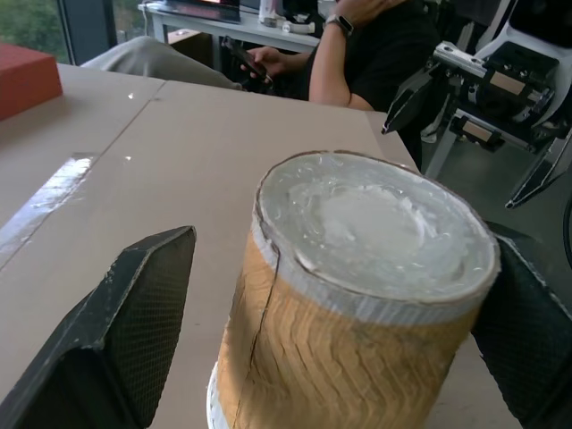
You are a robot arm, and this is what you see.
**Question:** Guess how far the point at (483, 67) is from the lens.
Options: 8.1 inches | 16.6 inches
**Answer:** 8.1 inches

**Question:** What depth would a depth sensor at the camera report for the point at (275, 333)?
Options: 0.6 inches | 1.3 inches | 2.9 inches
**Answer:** 2.9 inches

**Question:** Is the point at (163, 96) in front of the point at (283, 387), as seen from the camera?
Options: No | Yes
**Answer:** No

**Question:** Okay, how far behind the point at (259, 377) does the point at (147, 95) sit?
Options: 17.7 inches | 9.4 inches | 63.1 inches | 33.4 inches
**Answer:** 17.7 inches

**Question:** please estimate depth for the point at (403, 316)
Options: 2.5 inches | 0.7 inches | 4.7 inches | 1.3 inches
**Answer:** 2.5 inches

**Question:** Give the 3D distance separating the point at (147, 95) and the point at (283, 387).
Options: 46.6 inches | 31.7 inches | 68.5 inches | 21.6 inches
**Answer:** 21.6 inches

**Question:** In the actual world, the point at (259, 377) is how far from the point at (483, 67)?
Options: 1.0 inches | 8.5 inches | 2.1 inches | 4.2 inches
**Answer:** 8.5 inches

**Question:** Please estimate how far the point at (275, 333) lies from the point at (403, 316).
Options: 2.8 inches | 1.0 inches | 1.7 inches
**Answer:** 1.0 inches

